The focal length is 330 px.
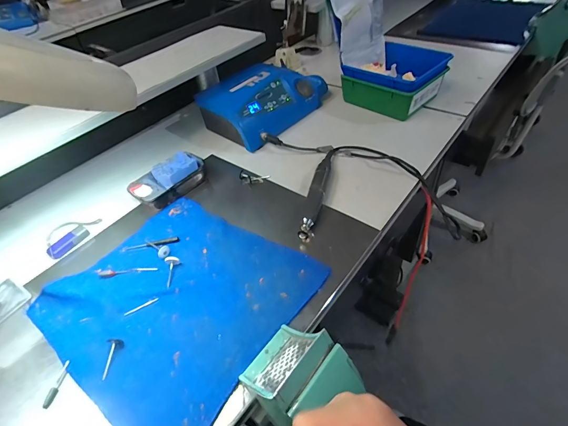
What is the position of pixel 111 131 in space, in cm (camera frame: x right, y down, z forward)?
(-37.5, -17.7, 72.0)

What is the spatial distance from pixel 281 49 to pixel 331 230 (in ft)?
2.036

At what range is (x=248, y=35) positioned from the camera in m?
0.756

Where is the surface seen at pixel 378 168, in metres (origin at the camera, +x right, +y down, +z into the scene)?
(0.166, -0.077, 0.582)

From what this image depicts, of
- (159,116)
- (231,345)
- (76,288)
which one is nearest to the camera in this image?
(231,345)

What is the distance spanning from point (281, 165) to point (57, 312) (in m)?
0.401

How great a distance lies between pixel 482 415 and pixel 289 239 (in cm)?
115.0

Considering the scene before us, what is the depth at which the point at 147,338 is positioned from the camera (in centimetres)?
39.0

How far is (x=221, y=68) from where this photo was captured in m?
1.046

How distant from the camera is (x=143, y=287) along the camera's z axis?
44.0 centimetres

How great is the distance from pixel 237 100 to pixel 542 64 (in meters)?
1.174

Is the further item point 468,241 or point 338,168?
point 468,241

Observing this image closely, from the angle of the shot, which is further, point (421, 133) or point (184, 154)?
point (421, 133)

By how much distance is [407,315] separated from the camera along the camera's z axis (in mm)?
1226

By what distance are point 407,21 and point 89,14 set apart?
1500 millimetres

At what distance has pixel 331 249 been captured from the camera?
1.529ft

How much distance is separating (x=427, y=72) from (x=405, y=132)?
12.2cm

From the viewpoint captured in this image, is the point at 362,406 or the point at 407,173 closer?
the point at 362,406

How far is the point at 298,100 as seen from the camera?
0.699 metres

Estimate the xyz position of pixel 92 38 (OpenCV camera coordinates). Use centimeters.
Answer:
(-90.7, -82.6, 156.5)

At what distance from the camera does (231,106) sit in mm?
634

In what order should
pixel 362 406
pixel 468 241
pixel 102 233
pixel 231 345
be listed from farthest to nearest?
pixel 468 241 > pixel 102 233 > pixel 231 345 > pixel 362 406

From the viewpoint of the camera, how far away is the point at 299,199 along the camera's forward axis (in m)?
0.534
